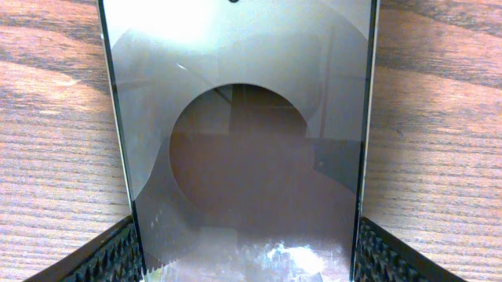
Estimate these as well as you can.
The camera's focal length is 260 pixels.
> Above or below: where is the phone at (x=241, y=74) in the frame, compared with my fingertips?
Above.
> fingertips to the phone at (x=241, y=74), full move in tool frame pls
Left by 0.003 meters, up by 0.057 meters, forward by 0.005 meters.
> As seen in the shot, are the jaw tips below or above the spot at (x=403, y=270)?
Above.
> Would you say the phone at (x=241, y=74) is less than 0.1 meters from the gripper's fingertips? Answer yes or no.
Yes.
